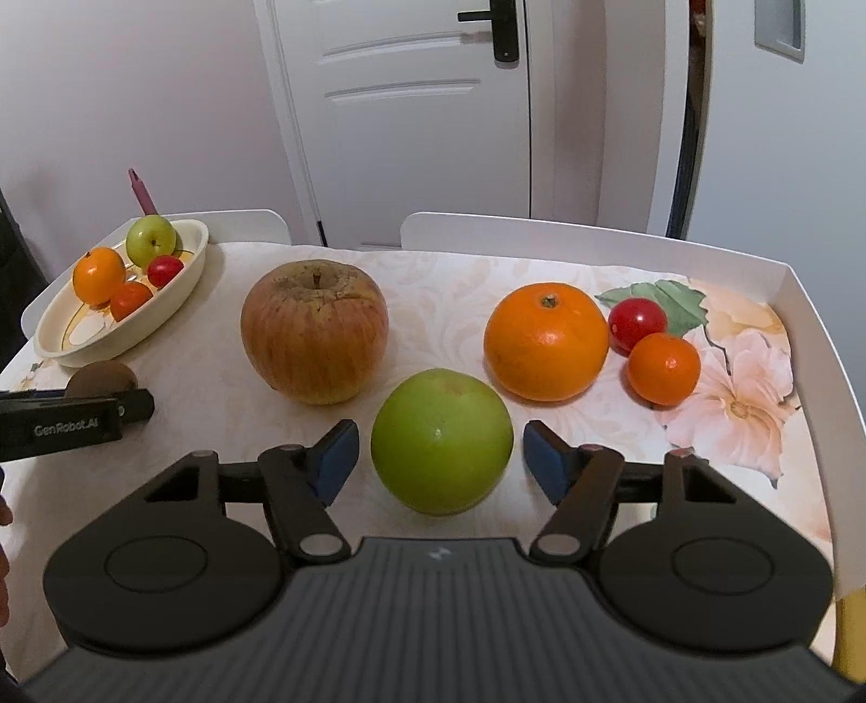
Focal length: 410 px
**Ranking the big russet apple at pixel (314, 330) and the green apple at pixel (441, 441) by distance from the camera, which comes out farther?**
big russet apple

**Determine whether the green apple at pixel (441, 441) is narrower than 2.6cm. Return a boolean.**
false

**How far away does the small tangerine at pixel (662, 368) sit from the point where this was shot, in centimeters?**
16.4

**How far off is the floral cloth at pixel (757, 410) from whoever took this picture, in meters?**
0.162

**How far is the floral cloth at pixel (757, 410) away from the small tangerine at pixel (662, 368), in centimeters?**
7.1

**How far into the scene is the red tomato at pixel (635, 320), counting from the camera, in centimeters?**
19.2

